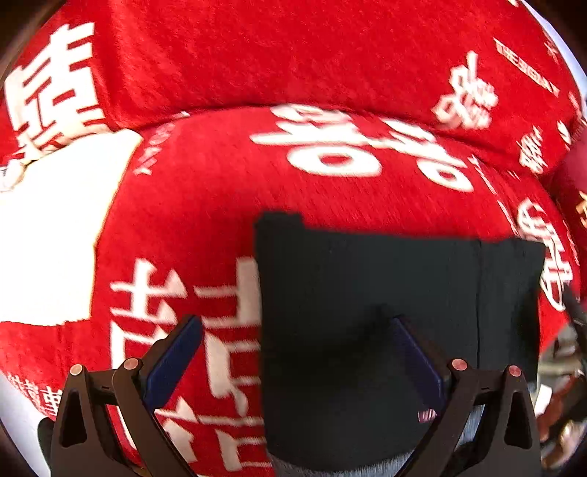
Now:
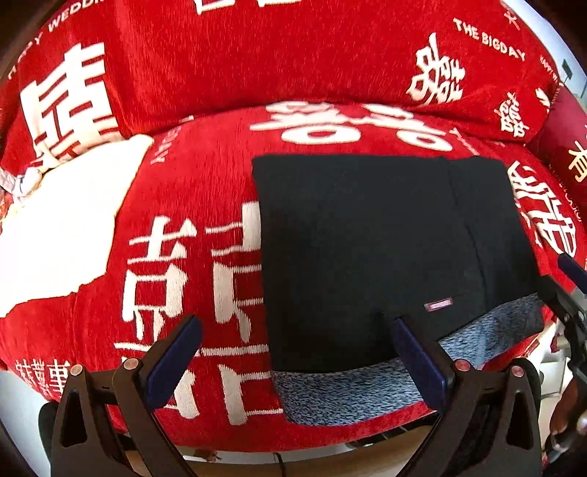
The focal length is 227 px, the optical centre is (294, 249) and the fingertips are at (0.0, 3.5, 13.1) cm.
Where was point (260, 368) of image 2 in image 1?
[256, 435]
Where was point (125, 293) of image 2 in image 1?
[112, 347]
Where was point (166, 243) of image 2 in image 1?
[152, 300]
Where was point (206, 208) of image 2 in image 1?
[196, 258]
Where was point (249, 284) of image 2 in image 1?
[246, 363]
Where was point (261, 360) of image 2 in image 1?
[256, 430]
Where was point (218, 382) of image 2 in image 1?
[215, 444]
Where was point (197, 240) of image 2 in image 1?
[187, 303]
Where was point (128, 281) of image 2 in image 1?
[114, 335]
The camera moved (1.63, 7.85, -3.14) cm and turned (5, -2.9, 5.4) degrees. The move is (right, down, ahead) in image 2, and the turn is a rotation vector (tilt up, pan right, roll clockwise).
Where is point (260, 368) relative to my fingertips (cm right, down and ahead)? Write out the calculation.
Same point in image 1: (256, 435)
Lens distortion: too large to triangulate
Depth: about 16.0 cm
Right of the camera: about -2.7 cm
Down from the camera: about 9.3 cm
Offset = (right, down, depth) - fingertips = (-2.7, 9.3, 16.0) - (0.0, 3.5, 13.1) = (-2.7, 5.8, 2.9) cm
Between the fingers? no
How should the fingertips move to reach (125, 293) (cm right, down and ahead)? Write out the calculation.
Same point in image 1: (112, 347)
Lens distortion: too large to triangulate
Depth: about 18.1 cm
Right of the camera: about -17.3 cm
Down from the camera: about 4.5 cm
Offset = (right, down, depth) - fingertips = (-17.3, 4.5, 18.1) - (0.0, 3.5, 13.1) = (-17.3, 1.0, 5.0) cm
Between the fingers? no
